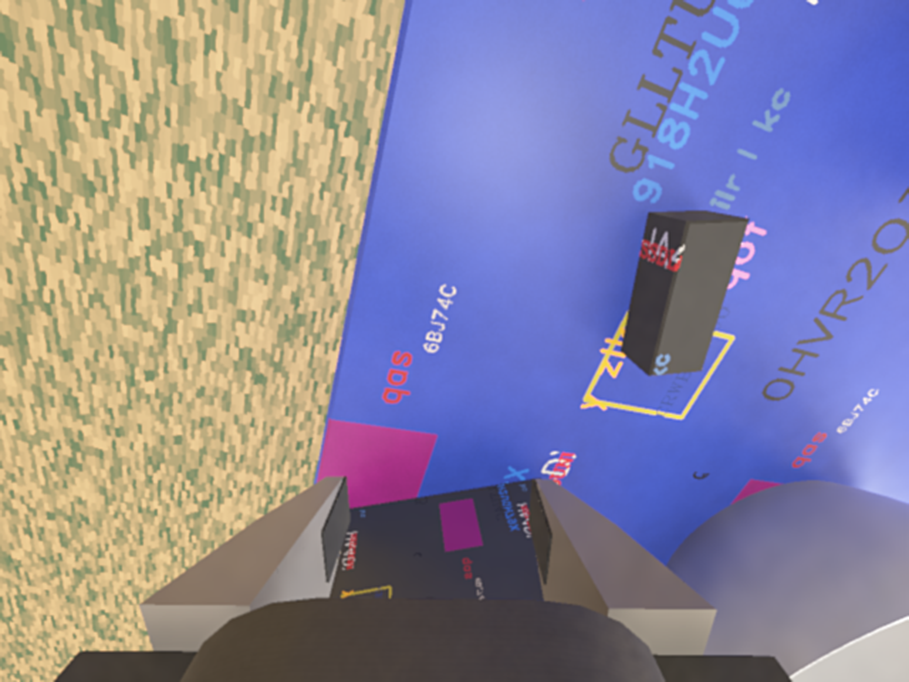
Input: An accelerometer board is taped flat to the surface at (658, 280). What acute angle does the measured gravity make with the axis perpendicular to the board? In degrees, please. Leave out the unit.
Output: 90
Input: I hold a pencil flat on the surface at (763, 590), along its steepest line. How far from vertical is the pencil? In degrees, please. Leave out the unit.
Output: 12
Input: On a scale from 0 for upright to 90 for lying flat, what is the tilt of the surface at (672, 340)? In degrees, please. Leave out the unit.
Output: 90
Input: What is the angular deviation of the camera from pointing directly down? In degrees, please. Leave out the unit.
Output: 27
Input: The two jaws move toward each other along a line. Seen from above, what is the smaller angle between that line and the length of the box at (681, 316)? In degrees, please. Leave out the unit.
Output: 88
